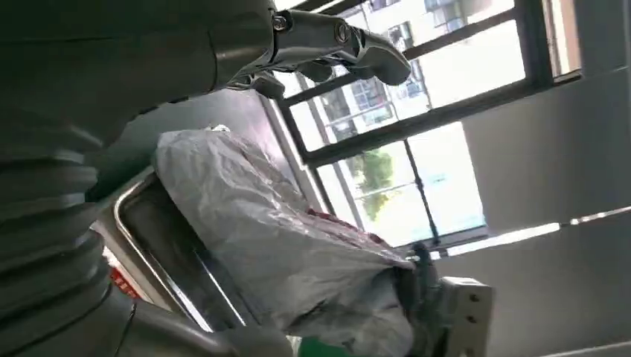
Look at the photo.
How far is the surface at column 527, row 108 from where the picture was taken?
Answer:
approximately 272.3 cm
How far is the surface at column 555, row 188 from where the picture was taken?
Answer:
approximately 286.8 cm
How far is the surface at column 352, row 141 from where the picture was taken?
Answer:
approximately 320.9 cm
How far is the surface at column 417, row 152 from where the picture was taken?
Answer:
approximately 315.5 cm
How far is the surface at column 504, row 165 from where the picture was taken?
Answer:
approximately 290.5 cm
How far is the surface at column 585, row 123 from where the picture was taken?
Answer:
approximately 265.4 cm
